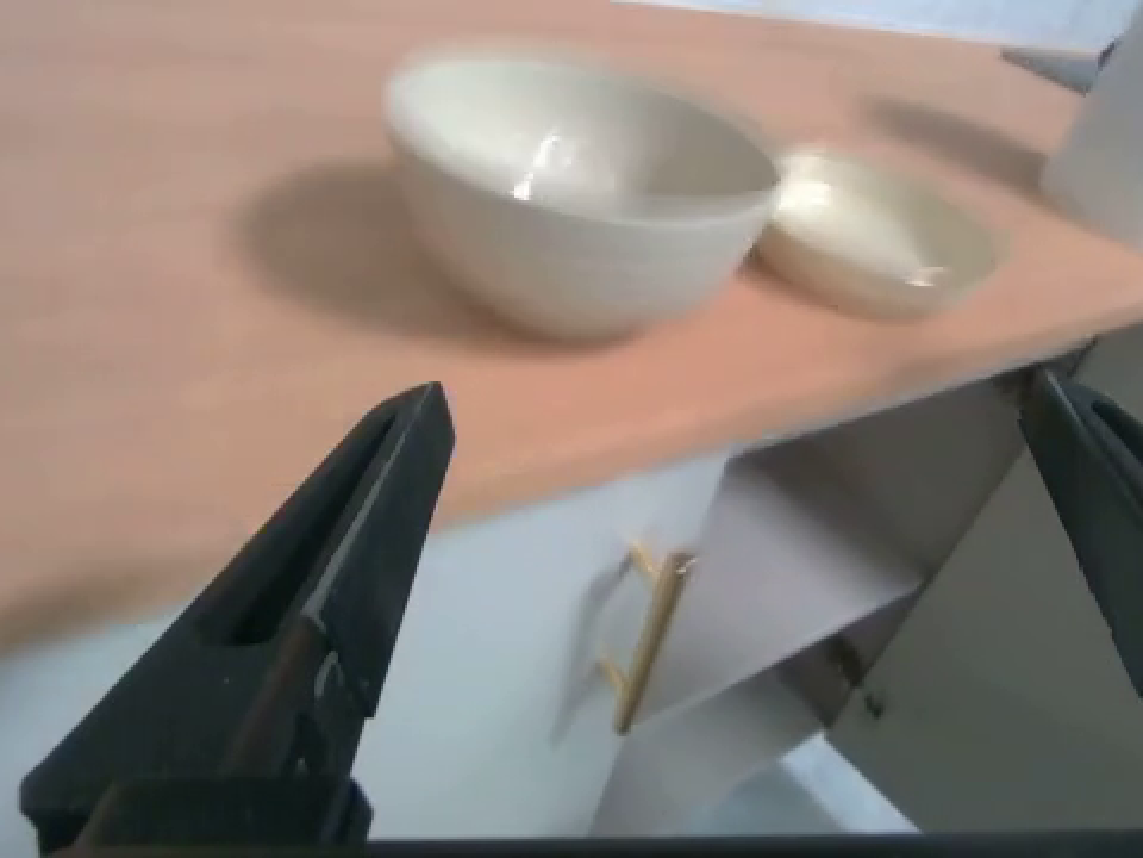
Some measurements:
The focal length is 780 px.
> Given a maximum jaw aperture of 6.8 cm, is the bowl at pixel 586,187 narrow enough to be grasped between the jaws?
Nope.
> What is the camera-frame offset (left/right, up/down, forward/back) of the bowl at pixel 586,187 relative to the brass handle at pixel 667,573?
3.9 cm to the left, 18.2 cm up, 1.3 cm forward.
